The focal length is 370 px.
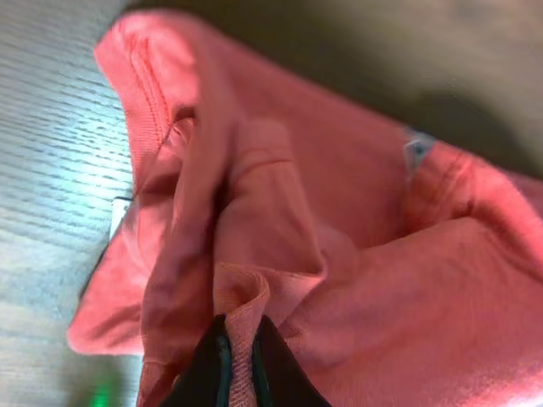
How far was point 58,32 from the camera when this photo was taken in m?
0.152

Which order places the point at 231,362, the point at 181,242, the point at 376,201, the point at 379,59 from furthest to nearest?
the point at 376,201 > the point at 379,59 > the point at 181,242 > the point at 231,362

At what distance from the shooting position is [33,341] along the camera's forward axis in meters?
0.233

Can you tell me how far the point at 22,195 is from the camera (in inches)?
7.23

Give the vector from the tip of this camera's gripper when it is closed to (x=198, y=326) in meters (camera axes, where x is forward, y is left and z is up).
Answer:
(0.035, 0.018, -0.010)

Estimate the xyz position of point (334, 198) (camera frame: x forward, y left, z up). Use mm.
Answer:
(208, -34, 3)

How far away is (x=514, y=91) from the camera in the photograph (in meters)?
0.214

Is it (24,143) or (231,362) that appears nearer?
(231,362)

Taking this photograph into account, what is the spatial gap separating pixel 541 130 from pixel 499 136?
0.027 metres

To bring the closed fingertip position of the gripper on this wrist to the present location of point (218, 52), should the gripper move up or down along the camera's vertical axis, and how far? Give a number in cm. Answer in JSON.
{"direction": "up", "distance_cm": 10.3}

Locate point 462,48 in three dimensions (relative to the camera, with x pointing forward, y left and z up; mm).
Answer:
(195, -97, 80)

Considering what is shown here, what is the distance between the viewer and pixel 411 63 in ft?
0.635

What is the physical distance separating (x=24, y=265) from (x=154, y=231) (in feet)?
0.302

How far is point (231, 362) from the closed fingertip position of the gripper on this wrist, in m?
0.020

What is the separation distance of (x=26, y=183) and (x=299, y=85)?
0.150 m

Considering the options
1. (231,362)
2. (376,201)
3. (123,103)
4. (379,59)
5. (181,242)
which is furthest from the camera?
(376,201)

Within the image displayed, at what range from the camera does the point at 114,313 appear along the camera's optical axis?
21.6 cm

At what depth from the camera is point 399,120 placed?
0.682ft

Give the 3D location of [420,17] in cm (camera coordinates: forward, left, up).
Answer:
(18.3, -7.2, 9.0)

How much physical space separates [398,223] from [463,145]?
0.059 m

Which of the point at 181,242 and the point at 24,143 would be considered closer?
the point at 181,242

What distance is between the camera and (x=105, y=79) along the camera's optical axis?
0.166 meters

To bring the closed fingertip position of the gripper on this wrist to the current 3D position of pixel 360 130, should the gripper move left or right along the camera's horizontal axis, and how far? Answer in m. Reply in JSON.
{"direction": "right", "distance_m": 0.056}

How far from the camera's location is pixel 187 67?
6.26 inches

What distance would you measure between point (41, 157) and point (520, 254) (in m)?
0.253

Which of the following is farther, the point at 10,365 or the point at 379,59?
the point at 10,365
